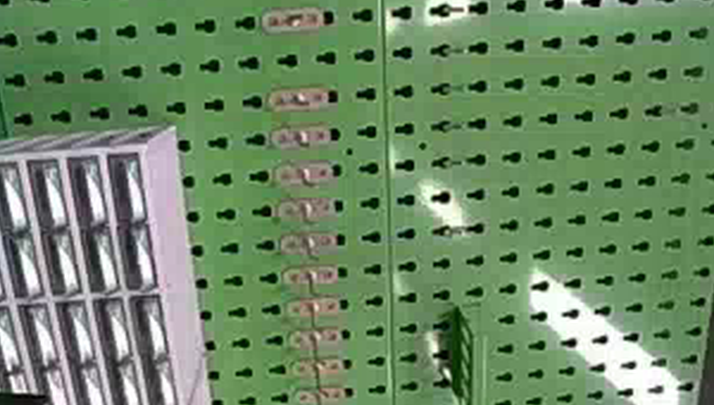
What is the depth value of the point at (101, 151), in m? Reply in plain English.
The estimated depth of the point at (101, 151) from the camera is 0.499 m.
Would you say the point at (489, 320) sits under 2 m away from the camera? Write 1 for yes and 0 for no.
1
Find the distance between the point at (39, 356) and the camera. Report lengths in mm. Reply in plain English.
The range from the camera to the point at (39, 356) is 554 mm.
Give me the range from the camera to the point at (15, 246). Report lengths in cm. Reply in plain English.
The distance between the lens and the point at (15, 246) is 52.0 cm.
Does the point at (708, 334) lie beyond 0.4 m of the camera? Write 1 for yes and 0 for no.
1
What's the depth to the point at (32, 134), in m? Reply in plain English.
In camera coordinates, the point at (32, 134) has a depth of 0.623 m.
